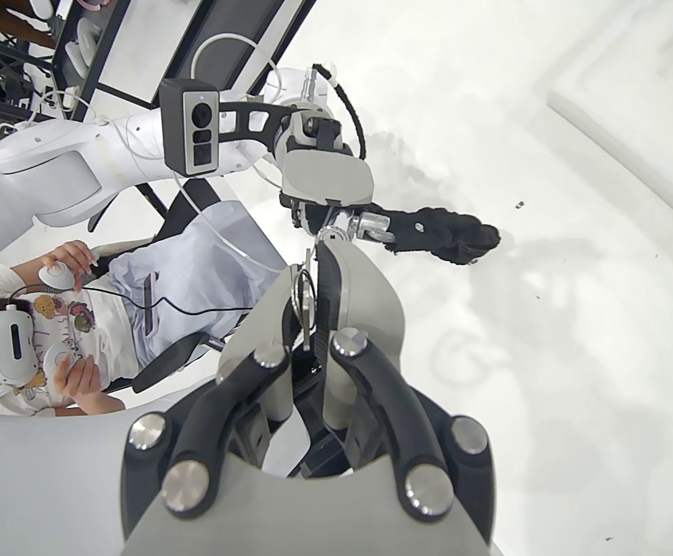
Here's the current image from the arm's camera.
Between the spot at (133, 7) and the spot at (511, 361), the nearer to the camera turns out to be the spot at (511, 361).
The spot at (8, 70) is at a depth of 276.9 centimeters.
Out of the spot at (142, 386) and the spot at (232, 467), closest to the camera is the spot at (232, 467).
Ranking the spot at (91, 304) and the spot at (15, 387) by depth, the farther comes out as the spot at (91, 304).
The distance of the spot at (142, 386) from the spot at (8, 70) is about 424.0 centimeters.
The distance from the spot at (15, 387) to the spot at (91, 304) is 22.5 centimeters.
Going straight from the spot at (133, 7) to the spot at (511, 361) covers 329.4 centimeters.
